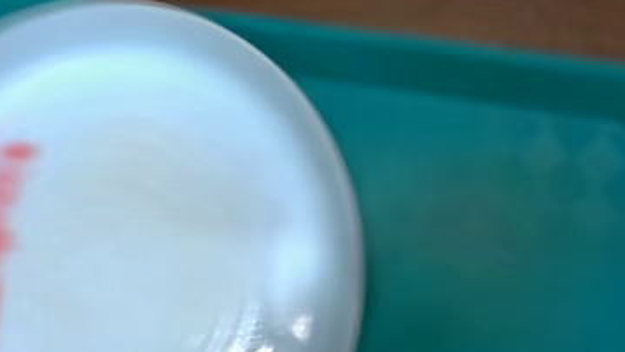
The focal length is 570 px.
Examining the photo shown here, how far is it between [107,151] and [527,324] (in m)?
0.149

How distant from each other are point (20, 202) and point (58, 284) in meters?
0.033

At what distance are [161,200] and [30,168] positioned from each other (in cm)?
5.1

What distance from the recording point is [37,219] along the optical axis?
0.639 ft

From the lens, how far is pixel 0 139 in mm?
202

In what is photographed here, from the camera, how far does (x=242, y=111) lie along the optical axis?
19.3 cm

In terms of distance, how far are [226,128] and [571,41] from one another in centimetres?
11.7

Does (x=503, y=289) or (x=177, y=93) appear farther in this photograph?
(x=177, y=93)

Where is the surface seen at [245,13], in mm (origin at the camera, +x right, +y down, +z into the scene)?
(-24, -59, 206)

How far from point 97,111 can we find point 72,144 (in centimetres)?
1.5

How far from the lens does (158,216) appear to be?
19.1 cm

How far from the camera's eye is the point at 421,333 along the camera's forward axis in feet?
0.574

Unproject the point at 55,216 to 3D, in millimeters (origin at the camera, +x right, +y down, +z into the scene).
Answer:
(-90, 14, 195)

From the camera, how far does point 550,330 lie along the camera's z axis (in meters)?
0.171

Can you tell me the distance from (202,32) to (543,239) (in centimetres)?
12.8

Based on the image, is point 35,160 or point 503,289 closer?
point 503,289

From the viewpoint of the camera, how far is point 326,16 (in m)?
0.202

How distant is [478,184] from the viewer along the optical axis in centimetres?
18.2

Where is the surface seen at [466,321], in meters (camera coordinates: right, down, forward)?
(0.047, 0.045, 0.174)

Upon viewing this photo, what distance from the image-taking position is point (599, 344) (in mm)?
169
